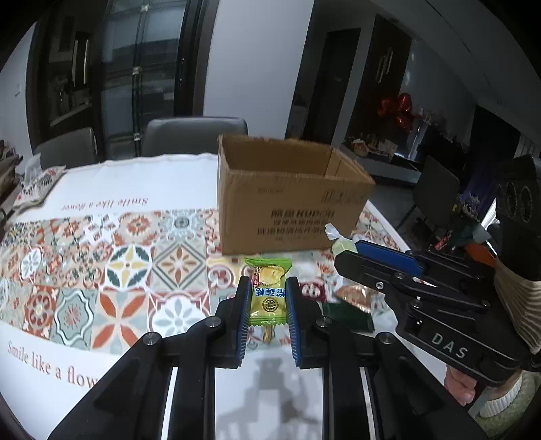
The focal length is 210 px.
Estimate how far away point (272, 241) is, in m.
0.335
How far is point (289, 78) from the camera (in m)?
1.127
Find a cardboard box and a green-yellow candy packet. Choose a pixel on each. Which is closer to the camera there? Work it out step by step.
Cardboard box: pixel (280, 191), depth ≈ 26.7 cm
Green-yellow candy packet: pixel (267, 310), depth ≈ 11.5 cm
Compare the depths: 11.5 < 26.7
Closer: green-yellow candy packet
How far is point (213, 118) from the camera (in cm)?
64.1
